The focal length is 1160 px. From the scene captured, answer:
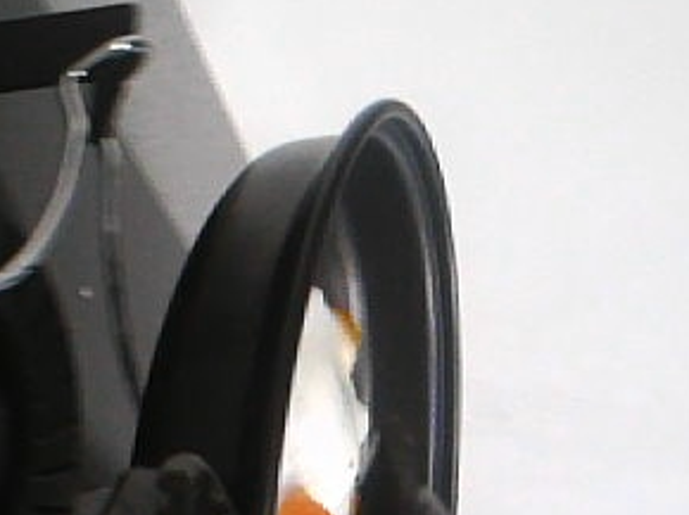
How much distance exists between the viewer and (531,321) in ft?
2.29

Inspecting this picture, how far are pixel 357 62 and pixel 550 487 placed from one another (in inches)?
18.86

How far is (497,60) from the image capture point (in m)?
0.52

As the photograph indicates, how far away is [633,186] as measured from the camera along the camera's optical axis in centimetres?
58.7

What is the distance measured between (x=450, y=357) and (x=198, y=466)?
6.45 inches

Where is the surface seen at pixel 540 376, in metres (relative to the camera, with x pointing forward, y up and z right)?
(0.751, -0.076, 0.125)

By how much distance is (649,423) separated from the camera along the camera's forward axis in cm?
79.8

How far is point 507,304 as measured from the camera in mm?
685

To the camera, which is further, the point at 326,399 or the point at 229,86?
the point at 229,86

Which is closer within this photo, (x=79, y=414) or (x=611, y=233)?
(x=79, y=414)

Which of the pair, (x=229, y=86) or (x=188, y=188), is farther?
(x=229, y=86)

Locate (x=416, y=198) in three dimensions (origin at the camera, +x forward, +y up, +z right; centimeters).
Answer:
(26.2, 1.3, 1.6)

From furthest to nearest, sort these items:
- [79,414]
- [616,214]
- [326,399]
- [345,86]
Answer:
[616,214], [345,86], [79,414], [326,399]

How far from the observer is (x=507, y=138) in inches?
22.15

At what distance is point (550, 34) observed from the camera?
50.5 cm

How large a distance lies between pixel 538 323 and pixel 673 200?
13.5cm

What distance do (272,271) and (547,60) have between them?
0.37m

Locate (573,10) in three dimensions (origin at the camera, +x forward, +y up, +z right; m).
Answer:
(0.492, 0.102, 0.094)

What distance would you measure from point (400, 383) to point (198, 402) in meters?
0.13

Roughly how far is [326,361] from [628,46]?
31.0 centimetres

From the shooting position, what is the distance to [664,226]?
614 millimetres

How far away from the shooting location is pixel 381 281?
272mm

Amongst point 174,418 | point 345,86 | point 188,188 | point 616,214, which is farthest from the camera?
point 616,214
